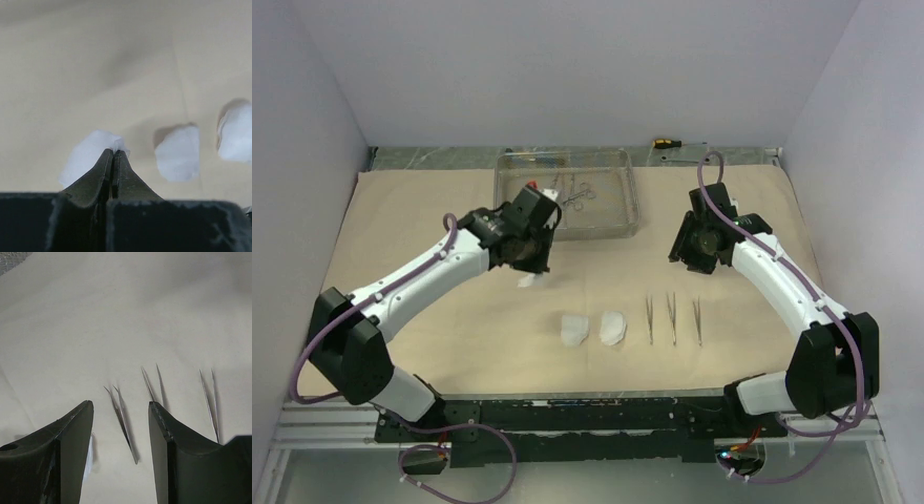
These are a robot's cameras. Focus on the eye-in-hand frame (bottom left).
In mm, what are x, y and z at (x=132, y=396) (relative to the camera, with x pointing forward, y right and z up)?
(271, 9, -22)

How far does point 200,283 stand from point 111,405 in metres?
0.168

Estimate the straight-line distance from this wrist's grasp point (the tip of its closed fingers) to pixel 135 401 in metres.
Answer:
0.124

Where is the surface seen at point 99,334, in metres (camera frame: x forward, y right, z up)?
(0.251, -0.029, 0.048)

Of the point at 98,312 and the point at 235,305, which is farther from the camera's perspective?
the point at 98,312

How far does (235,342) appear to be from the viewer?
218mm

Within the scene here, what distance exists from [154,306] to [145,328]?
2.4 cm

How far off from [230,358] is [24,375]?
0.249 metres

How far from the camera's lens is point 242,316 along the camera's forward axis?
0.208 metres

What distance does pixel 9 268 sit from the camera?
0.797 feet

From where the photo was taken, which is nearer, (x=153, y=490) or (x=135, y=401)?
(x=135, y=401)

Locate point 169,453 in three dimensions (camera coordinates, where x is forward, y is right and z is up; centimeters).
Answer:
(7.1, 1.4, -2.4)

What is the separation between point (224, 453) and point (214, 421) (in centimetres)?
23.8

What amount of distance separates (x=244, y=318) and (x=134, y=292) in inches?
4.21

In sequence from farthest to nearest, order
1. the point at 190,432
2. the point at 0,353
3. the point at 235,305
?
the point at 0,353
the point at 235,305
the point at 190,432

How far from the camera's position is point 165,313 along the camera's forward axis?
22.4 cm

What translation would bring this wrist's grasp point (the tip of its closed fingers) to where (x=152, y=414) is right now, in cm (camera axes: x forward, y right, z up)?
(-3.0, 1.7, -0.1)

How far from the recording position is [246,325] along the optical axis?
0.688 ft

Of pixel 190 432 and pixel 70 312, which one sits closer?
pixel 190 432

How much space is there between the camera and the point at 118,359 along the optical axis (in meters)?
0.257

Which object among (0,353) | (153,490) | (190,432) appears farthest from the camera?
(153,490)

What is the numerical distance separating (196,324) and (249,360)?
64 mm

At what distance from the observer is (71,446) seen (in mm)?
95

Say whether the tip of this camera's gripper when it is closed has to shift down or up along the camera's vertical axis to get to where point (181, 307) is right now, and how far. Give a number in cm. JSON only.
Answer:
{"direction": "up", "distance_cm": 8.6}

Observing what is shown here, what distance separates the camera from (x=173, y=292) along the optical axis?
21.5 cm

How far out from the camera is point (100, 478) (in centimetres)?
34.1

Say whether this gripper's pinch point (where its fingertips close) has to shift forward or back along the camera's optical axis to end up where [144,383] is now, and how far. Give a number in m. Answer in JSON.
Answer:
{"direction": "forward", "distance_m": 0.111}
